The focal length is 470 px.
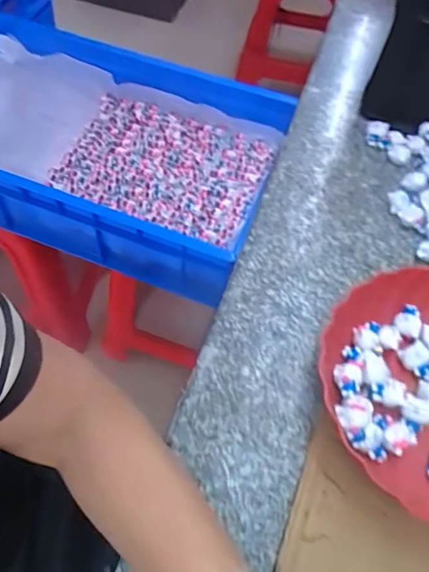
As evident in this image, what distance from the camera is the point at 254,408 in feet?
1.416

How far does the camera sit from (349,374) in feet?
1.397

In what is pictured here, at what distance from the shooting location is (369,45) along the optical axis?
81.7 centimetres

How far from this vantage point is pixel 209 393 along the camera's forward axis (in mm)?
435

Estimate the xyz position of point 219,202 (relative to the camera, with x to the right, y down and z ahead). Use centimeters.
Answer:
(0.8, -14.9, 85.3)

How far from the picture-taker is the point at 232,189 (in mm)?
873

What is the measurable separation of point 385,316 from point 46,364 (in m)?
0.332

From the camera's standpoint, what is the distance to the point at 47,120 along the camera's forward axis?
959 mm

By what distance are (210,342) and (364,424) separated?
0.526ft

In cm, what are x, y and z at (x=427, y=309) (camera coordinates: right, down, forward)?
(21.5, 2.5, 48.5)

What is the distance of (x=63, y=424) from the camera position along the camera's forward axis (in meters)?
0.296

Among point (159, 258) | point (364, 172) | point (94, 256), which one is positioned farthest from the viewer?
point (94, 256)

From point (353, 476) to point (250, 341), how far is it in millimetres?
153

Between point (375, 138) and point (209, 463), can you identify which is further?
point (375, 138)

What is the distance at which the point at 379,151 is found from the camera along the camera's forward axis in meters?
0.659

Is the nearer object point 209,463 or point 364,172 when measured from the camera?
point 209,463

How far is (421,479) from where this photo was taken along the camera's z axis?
397mm

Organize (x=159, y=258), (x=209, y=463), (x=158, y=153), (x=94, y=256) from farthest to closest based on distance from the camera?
(x=158, y=153) > (x=94, y=256) > (x=159, y=258) > (x=209, y=463)

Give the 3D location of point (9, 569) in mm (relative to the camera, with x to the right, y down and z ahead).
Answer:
(-193, 267, 419)

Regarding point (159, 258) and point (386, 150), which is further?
point (159, 258)

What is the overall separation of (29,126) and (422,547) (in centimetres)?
94.4

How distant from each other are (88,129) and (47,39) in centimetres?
21.8

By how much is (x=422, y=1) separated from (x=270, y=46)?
1.913m
